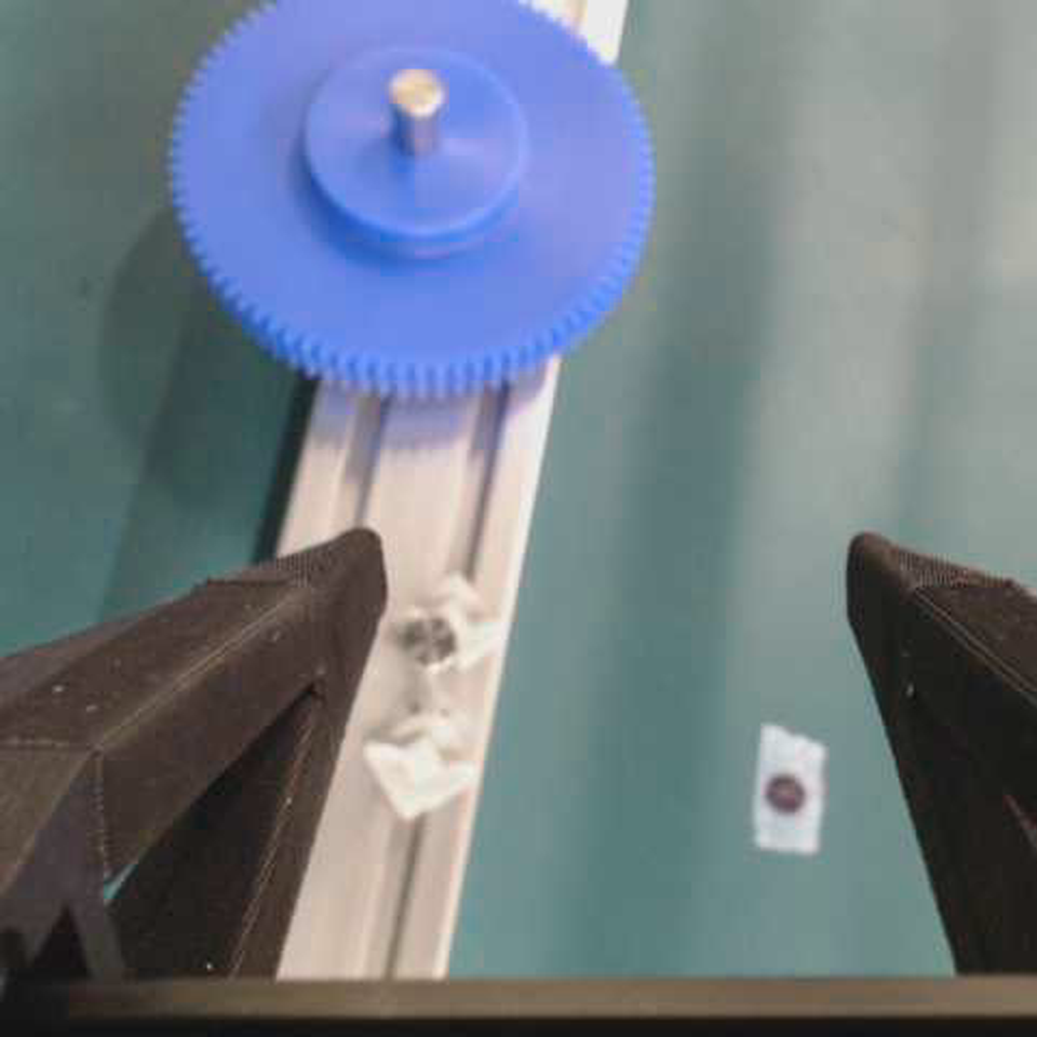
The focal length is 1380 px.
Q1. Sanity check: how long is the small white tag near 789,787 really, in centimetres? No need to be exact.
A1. 3 cm

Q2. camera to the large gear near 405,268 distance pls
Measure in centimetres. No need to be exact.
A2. 33 cm

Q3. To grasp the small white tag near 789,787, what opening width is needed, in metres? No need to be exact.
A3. 0.02 m

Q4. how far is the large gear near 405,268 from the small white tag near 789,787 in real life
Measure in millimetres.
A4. 162 mm

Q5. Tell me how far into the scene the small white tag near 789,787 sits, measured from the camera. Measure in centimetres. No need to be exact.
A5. 35 cm

